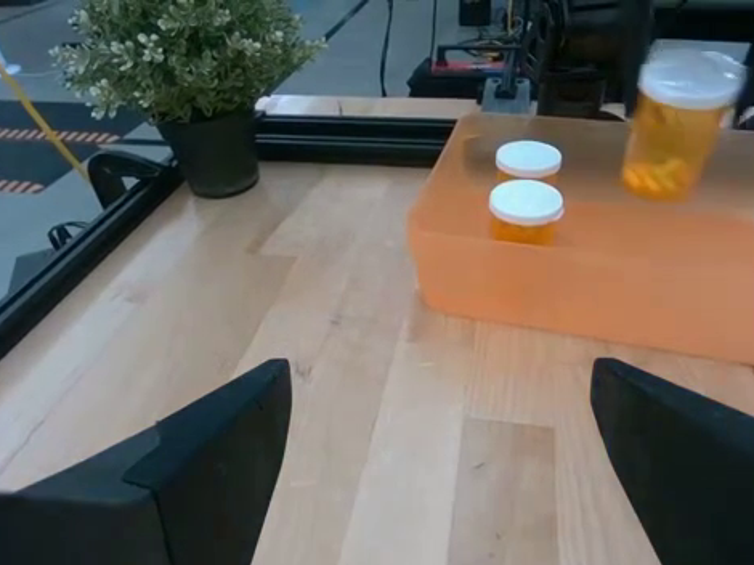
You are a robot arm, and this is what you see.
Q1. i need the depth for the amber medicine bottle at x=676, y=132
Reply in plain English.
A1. The amber medicine bottle at x=676, y=132 lies at roughly 259 mm from the camera.

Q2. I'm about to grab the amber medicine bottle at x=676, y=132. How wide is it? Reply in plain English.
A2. The width of the amber medicine bottle at x=676, y=132 is 43 mm.

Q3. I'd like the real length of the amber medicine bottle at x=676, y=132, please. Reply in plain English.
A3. The longest measurement of the amber medicine bottle at x=676, y=132 is around 75 mm.

